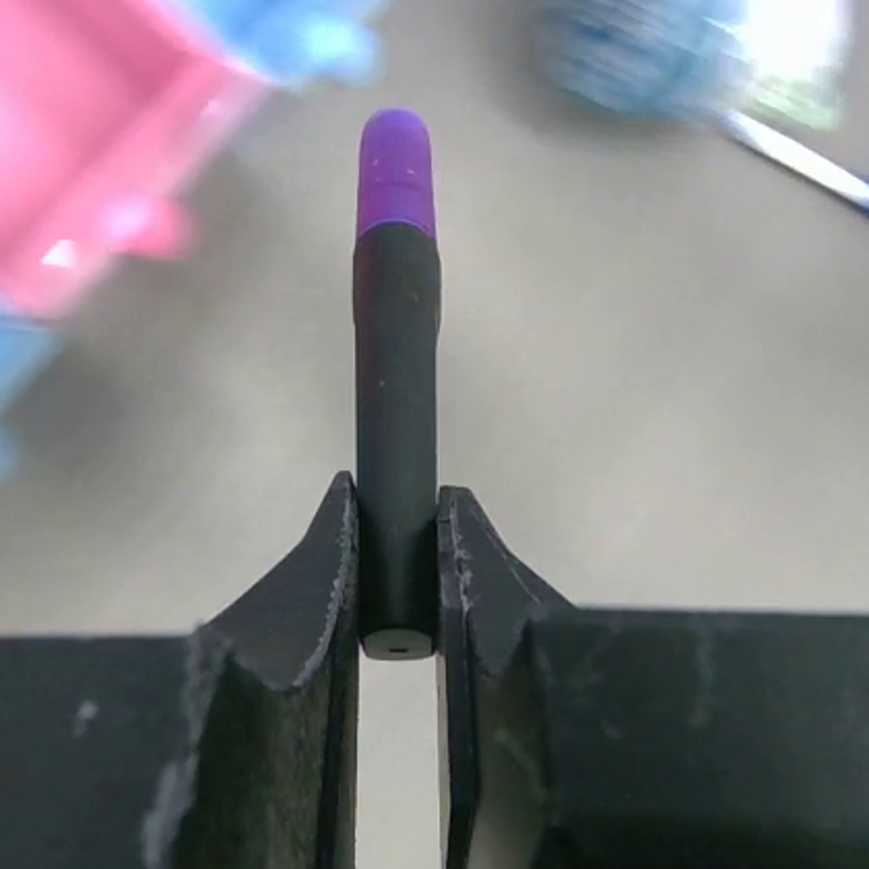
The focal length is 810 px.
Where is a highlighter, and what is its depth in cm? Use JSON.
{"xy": [397, 368], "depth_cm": 13.2}
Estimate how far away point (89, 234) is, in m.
0.17
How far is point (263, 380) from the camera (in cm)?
26.4
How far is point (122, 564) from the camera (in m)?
0.25
